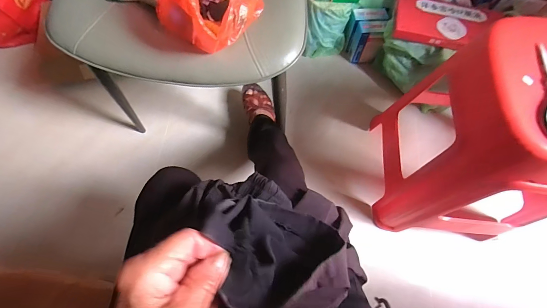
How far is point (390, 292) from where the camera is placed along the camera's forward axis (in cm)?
72.8

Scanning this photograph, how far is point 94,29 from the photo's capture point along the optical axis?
1.654ft

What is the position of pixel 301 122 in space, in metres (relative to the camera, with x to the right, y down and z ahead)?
(0.089, -0.099, 0.930)

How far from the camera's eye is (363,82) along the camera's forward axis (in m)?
0.967

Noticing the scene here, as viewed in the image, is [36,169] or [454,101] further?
[36,169]

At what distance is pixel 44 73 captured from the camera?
0.975 meters

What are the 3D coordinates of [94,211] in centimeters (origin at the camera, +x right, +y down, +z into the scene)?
(-49.4, 16.0, 82.0)

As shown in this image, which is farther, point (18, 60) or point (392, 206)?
point (18, 60)

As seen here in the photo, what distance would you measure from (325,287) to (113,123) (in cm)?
84.6

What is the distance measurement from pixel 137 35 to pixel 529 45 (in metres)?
0.673

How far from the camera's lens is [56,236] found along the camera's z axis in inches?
30.67

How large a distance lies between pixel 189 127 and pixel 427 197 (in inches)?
26.61

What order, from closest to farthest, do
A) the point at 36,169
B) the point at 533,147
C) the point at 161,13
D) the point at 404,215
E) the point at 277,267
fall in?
the point at 277,267, the point at 533,147, the point at 161,13, the point at 404,215, the point at 36,169

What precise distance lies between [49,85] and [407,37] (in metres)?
1.139

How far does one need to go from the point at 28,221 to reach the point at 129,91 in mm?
428

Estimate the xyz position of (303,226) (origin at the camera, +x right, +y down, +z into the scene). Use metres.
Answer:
(0.032, 0.076, 0.309)

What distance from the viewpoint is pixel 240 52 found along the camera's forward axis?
0.500m

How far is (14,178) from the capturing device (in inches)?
31.83

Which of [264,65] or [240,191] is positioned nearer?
[240,191]

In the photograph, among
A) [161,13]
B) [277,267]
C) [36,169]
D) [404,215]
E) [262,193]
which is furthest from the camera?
[36,169]

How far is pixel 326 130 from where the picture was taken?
3.056ft

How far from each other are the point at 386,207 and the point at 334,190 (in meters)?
0.188

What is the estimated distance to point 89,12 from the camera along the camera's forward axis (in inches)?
20.38
